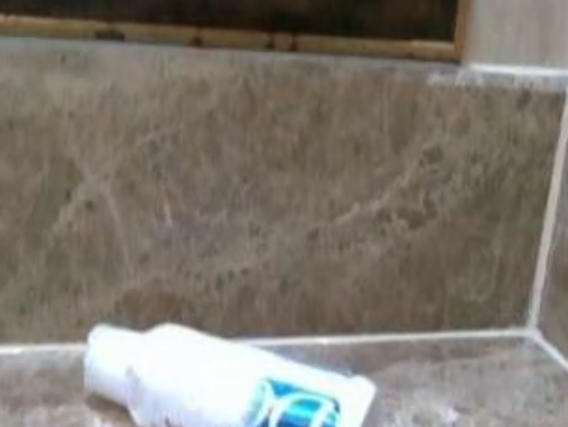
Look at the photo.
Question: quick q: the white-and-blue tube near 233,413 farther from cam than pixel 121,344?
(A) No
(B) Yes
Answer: (A) No

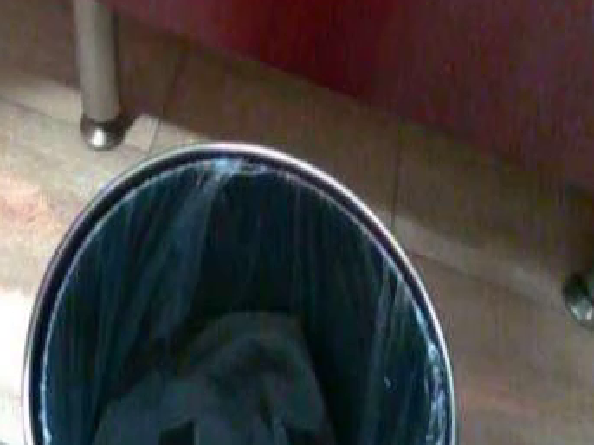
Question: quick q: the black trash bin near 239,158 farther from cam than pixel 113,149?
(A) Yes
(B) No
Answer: (B) No

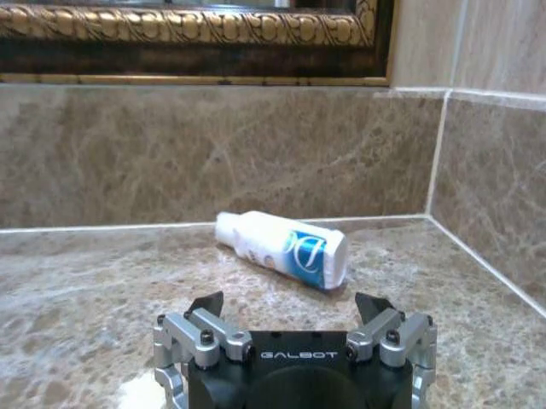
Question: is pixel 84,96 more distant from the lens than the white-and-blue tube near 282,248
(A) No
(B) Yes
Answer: (B) Yes

